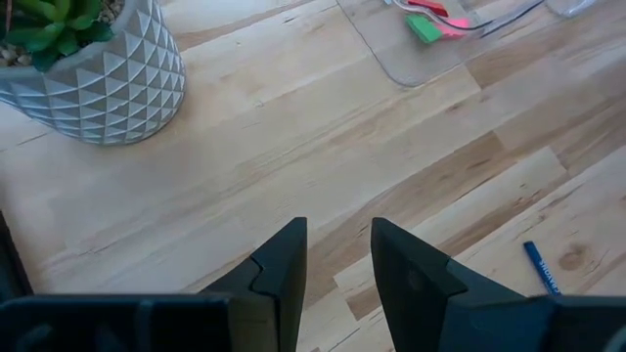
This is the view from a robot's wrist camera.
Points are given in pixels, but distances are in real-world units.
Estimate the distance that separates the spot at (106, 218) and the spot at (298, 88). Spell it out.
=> Nine inches
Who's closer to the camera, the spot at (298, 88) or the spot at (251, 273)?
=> The spot at (251, 273)
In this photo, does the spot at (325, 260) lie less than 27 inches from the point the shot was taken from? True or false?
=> True
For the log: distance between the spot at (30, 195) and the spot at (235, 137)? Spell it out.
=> Seven inches
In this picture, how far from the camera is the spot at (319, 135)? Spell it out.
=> Thirteen inches
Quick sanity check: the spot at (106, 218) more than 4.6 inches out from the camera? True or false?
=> True
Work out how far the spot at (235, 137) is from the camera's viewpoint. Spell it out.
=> Twelve inches
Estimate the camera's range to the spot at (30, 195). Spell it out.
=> Eleven inches
